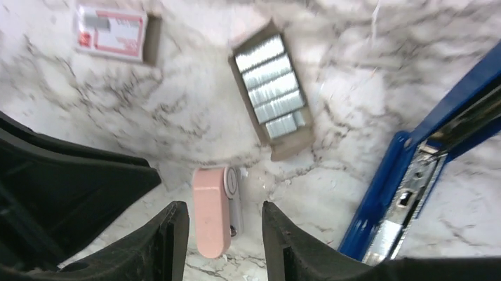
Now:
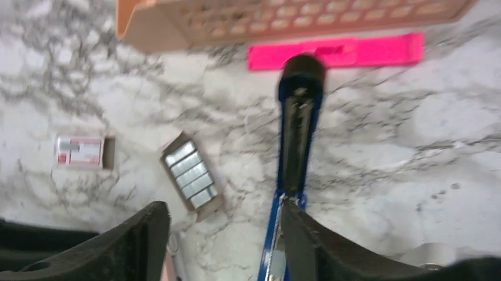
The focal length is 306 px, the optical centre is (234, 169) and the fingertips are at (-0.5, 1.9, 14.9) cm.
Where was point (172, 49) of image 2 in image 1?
out of view
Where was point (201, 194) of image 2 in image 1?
[282, 120]
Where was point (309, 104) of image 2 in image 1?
out of view
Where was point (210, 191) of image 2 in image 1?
[297, 118]
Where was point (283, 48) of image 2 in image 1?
out of view
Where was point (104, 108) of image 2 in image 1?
out of view
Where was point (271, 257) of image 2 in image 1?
[374, 226]
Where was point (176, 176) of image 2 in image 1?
[249, 88]
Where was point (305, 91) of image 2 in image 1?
out of view
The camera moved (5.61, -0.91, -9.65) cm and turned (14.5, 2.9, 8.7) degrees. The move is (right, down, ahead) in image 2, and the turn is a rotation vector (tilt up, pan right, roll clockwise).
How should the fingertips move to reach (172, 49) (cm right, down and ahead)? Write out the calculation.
In image 1: out of view, so can't triangulate
Estimated depth ≈ 33.1 cm
Right of the camera ≈ -6.7 cm
Down from the camera ≈ -13.2 cm
From the fingertips = (right, down, depth) - fingertips = (-6.7, -13.2, 33.1) - (-0.5, 1.9, 14.9) = (-6.2, -15.1, 18.2) cm
Would the fingertips close on that exact spot? no
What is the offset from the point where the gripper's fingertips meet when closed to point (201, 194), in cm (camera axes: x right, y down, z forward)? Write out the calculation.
In image 1: (282, 120)
Lens distortion: small
Corrected for the turn = (282, 120) rotated by (-14.5, -2.9, -8.7) degrees = (264, 192)
Disparity in x = 264 - 201 = 63 px
Pixels from centre = 264 - 234 = 30 px
Depth = (focal length · move right - pixels from centre · move ahead) / disparity = (306 · 5.61 - 30 · (-9.65)) / 63 = (1716.66 - (-289.5)) / 63 = 2006.16 / 63 = 31.8 cm
Right of the camera = (x - centre x) · depth / focal length = (201 - 234) · 31.8 / 306 = -3.4 cm
Down from the camera = (y - centre y) · depth / focal length = (194 - 169) · 31.8 / 306 = 2.6 cm
From the fingertips = (right, down, depth) - fingertips = (-3.4, 2.6, 31.8) - (-0.5, 1.9, 14.9) = (-2.9, 0.7, 16.9) cm
Would the fingertips close on that exact spot? no
